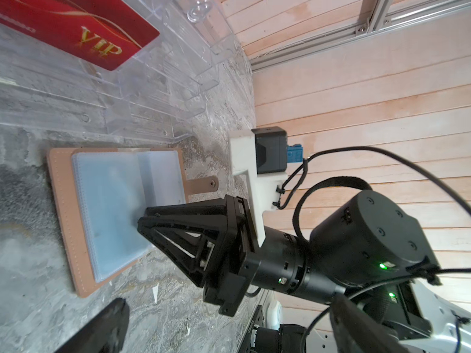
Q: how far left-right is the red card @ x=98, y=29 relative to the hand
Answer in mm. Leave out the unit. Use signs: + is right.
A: -79
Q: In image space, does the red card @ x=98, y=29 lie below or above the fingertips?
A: above
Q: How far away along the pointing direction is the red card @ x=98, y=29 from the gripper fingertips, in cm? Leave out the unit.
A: 8.9
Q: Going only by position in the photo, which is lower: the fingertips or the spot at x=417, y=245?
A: the fingertips
